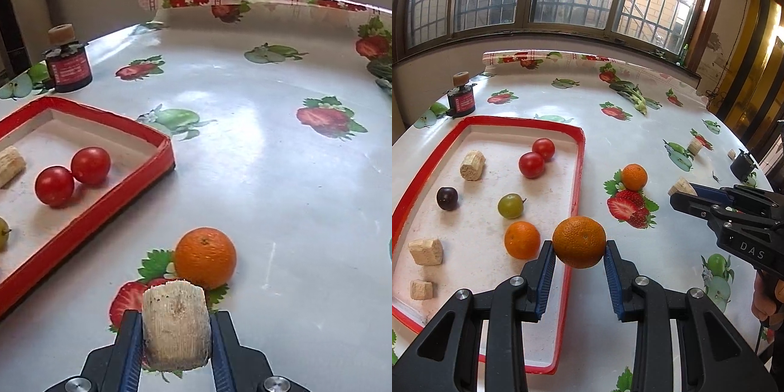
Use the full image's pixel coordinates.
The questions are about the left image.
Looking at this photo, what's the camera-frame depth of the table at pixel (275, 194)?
24.8 centimetres.
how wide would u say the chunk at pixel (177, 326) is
2.2 centimetres.
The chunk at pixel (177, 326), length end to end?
3.3 centimetres.
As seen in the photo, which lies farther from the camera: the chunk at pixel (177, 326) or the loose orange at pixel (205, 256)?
The loose orange.
